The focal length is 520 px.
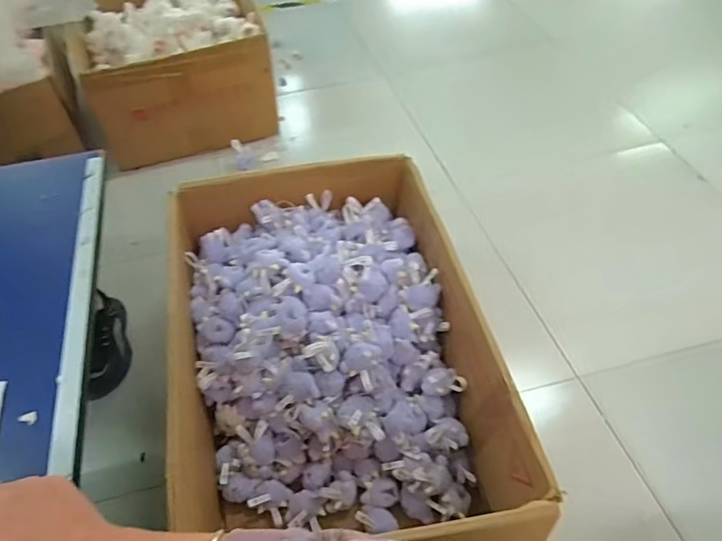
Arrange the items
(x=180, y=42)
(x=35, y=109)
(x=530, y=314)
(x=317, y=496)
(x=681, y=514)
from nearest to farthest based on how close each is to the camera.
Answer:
(x=317, y=496) < (x=681, y=514) < (x=530, y=314) < (x=35, y=109) < (x=180, y=42)

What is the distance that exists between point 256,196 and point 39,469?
0.730 metres

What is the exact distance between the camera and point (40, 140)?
136.9cm

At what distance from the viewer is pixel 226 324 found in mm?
916

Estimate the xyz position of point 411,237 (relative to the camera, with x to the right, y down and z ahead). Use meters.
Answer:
(0.093, -0.060, 1.029)

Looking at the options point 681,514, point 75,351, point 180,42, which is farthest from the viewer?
point 180,42

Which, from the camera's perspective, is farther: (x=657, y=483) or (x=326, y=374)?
(x=657, y=483)

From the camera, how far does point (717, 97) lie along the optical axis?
5.034 ft

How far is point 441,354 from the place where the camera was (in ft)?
3.148

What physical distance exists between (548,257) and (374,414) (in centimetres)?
57.6

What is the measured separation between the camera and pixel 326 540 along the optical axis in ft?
1.078

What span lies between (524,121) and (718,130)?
0.502 meters

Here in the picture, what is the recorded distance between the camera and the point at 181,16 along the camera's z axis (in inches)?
56.84

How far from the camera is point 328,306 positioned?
2.975 feet

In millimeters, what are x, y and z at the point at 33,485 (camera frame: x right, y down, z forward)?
(-218, 143, 316)

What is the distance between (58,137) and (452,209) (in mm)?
1065

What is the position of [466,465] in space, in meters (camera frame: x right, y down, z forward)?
(0.177, 0.333, 0.878)

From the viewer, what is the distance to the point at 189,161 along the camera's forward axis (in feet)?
5.045

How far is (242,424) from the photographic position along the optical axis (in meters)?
0.892

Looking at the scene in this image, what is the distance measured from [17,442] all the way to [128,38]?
1377 millimetres

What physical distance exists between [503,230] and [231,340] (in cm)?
71.1

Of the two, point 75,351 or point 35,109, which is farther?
point 35,109

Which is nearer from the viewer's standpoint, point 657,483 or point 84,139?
point 657,483
